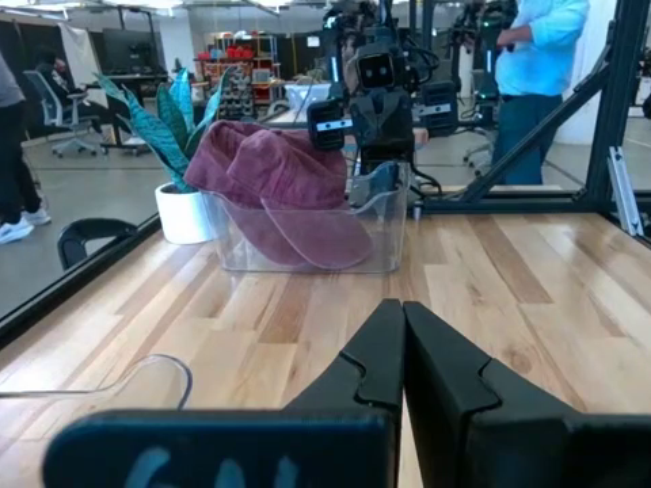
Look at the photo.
The actual distance between point 624,56 and point 267,27 is close to 415.1cm.
The actual distance between point 422,218 and point 345,239 is close to 24.9cm.
The actual distance between point 83,225 and point 619,71 is close to 83.2cm.
